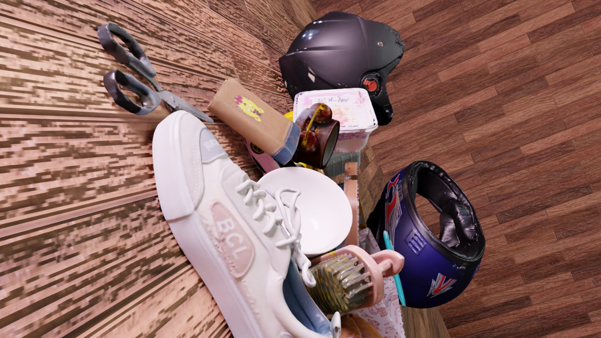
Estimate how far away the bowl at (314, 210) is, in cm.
50.7
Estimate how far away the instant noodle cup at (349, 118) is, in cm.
75.7
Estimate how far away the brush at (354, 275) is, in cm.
43.2
